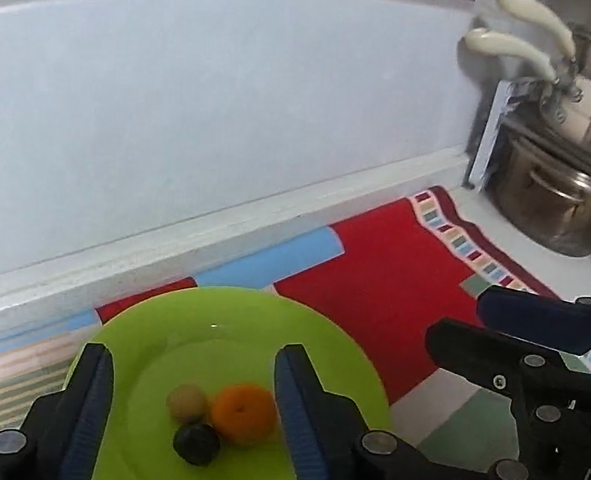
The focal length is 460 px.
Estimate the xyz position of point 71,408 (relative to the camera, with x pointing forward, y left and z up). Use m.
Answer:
(0.084, 0.046, -0.036)

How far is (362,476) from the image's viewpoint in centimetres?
7.8

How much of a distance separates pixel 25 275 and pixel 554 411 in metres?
0.33

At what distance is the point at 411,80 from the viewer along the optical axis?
0.46 m

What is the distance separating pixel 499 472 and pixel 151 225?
32.0 cm

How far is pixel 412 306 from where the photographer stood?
1.385ft

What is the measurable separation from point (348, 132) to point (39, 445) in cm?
40.9

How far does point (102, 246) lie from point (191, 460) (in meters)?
0.17

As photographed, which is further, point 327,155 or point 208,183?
point 327,155

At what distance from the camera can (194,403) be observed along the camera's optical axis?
0.27 meters

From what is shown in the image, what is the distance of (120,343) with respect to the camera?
0.31 metres

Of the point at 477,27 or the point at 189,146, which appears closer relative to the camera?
the point at 189,146

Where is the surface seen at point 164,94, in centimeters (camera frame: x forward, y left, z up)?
(29.2, 8.6, 9.9)

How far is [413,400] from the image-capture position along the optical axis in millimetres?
336

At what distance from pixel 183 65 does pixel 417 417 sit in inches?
11.95

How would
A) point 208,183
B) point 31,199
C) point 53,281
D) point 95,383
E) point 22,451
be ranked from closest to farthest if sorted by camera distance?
point 22,451 → point 95,383 → point 31,199 → point 53,281 → point 208,183

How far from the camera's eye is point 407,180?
1.750 feet

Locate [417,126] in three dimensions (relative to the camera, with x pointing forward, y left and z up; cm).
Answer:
(51.7, -14.7, 13.0)

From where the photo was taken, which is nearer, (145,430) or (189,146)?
(145,430)

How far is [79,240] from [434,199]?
0.41m

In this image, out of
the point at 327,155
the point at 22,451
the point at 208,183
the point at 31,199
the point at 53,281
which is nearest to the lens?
the point at 22,451

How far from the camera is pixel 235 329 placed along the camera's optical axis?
0.35m

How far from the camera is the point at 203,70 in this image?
302 mm
